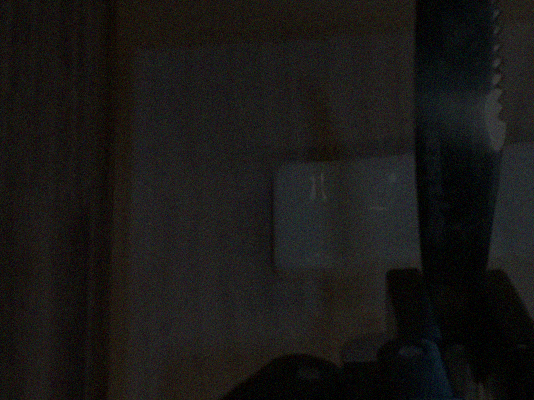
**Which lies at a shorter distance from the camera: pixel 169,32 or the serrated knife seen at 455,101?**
The serrated knife seen at 455,101

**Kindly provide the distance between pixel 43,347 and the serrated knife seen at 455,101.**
6.3 inches

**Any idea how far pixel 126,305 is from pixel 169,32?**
4.6 inches

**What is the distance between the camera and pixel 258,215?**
15.4 inches

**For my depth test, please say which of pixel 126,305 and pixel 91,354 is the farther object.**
Pixel 126,305

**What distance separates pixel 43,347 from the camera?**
10.8 inches

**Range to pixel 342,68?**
15.6 inches

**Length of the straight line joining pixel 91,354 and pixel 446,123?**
5.8 inches

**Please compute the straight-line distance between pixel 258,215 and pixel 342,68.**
2.9 inches

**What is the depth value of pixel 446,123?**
6.4 inches

